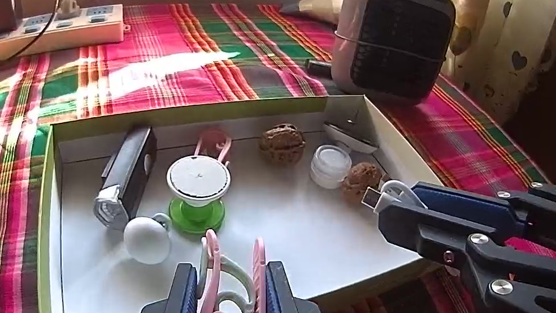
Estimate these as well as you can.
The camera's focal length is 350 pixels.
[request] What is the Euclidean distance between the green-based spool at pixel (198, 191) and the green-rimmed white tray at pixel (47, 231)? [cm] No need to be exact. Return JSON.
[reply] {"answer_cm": 8}
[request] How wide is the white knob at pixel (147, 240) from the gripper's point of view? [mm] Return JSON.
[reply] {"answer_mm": 23}
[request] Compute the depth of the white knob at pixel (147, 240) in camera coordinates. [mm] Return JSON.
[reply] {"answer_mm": 169}
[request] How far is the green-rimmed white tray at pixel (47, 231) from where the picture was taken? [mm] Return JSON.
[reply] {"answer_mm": 158}
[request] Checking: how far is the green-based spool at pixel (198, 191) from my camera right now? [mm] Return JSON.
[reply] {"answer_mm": 179}
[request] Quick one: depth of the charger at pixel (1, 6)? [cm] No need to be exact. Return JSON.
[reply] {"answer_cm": 31}
